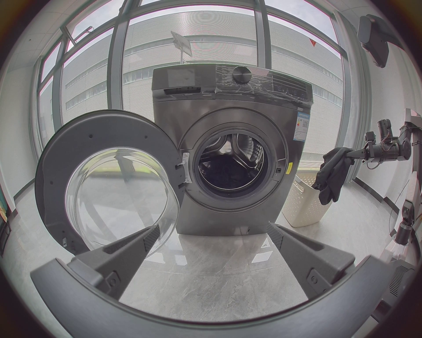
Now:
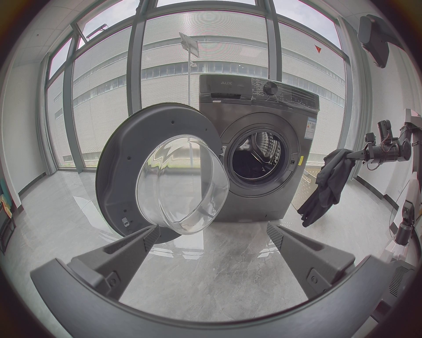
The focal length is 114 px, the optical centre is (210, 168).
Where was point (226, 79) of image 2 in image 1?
[182, 70]
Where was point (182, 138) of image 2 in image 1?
[109, 152]
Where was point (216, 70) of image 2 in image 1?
hidden
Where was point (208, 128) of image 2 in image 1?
[151, 135]
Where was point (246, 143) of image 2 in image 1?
[227, 146]
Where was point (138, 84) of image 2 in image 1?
[120, 87]
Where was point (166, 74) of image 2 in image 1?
[147, 73]
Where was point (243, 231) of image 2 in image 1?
[222, 246]
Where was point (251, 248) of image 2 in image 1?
[228, 267]
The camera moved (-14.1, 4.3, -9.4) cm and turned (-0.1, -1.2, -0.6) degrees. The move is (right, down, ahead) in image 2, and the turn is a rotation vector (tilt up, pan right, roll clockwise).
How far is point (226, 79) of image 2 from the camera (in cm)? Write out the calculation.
Match in image 1: (182, 70)
Lens distortion: too large to triangulate
Depth ≈ 38.2 cm
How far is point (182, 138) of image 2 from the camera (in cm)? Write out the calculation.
Match in image 1: (109, 152)
Lens distortion: too large to triangulate
Depth ≈ 29.4 cm
